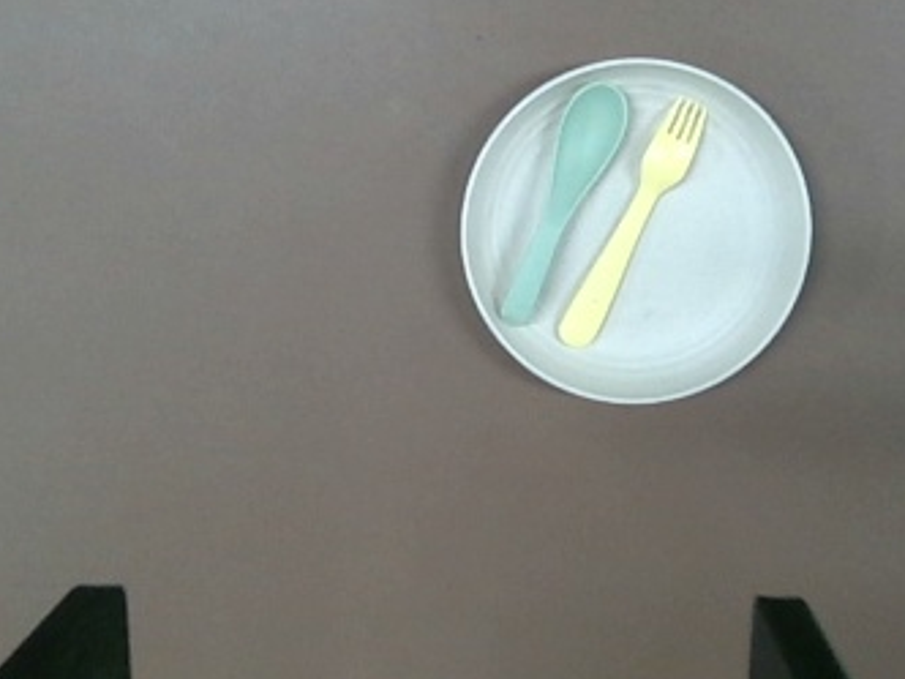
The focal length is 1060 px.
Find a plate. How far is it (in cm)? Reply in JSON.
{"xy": [718, 304], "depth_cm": 63.0}
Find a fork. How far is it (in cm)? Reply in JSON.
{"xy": [631, 219], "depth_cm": 61.5}
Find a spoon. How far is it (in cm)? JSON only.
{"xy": [551, 203], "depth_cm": 61.6}
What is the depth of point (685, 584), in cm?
65.7
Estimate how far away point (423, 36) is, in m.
0.615
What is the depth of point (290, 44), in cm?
61.7
